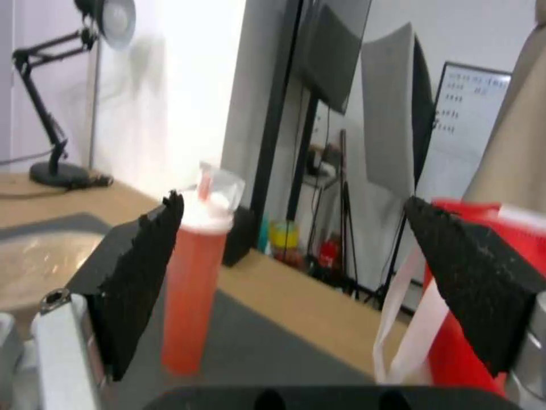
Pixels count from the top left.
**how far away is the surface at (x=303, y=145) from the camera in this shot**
1.414 m.

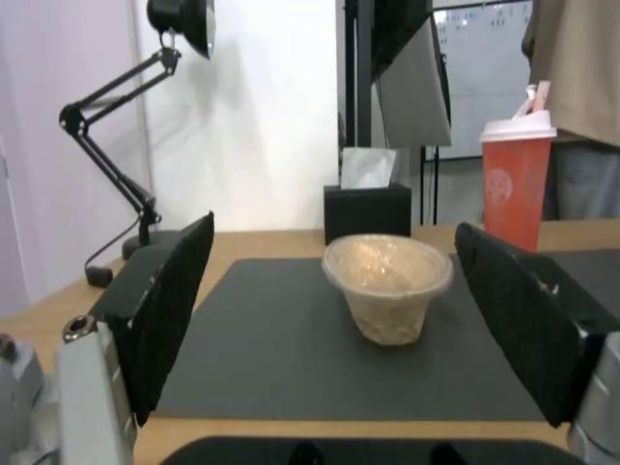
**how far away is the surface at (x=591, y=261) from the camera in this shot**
0.551 m.

